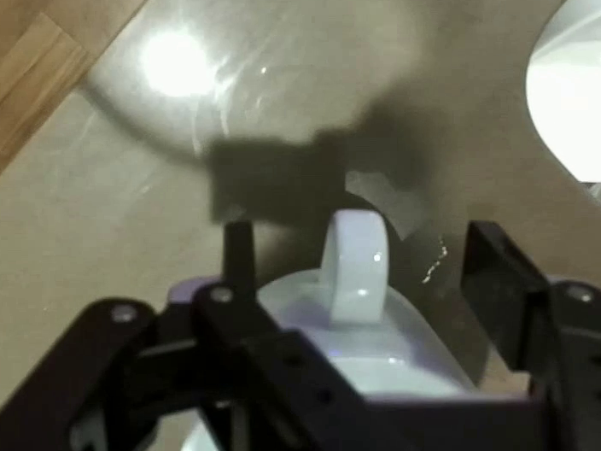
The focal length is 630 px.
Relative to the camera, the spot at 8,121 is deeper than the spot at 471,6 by ninety-one centimetres.
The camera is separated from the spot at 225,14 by nineteen centimetres.
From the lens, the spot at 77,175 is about twenty-one centimetres away.
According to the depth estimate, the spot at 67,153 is twenty centimetres from the camera.
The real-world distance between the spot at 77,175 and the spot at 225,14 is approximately seven centimetres.
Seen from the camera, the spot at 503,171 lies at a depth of twenty-one centimetres.
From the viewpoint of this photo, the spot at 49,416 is nine centimetres away.
